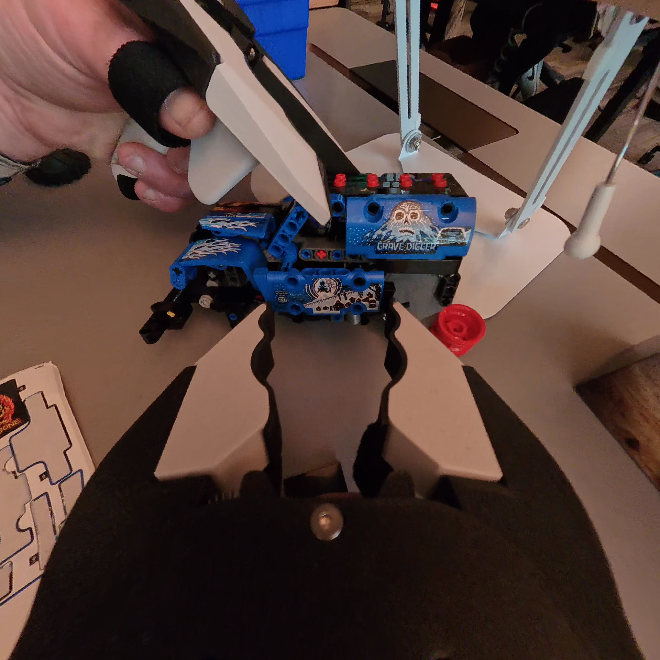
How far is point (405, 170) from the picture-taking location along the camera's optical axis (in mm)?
285

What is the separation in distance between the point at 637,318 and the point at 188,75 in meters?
0.321

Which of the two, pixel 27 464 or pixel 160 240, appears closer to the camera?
pixel 27 464

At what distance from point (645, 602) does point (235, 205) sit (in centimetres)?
28.7

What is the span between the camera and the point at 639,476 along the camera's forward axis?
15.8 cm

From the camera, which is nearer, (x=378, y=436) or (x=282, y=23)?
(x=378, y=436)

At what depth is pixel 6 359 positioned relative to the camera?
178 mm

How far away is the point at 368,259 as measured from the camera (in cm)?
13.3

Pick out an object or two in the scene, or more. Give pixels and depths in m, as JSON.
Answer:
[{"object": "sticker sheet", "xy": [35, 446], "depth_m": 0.153}, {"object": "part-built lego truck", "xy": [357, 250], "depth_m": 0.128}, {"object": "small black tile", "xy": [314, 478], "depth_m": 0.150}, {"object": "red wheel hub", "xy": [458, 328], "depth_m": 0.190}, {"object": "grey table", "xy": [89, 285], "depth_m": 0.209}]

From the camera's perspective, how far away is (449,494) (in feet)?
0.199

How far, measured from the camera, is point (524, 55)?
1.412 metres

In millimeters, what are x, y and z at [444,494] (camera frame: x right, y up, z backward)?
(26, -37, -63)

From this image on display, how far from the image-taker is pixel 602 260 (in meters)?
0.242

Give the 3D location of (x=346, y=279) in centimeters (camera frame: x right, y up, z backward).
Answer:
(0.8, 2.4, -13.2)

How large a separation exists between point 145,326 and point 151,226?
131mm

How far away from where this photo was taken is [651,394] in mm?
143

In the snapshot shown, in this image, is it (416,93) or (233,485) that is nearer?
(233,485)

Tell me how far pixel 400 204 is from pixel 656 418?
0.174 metres
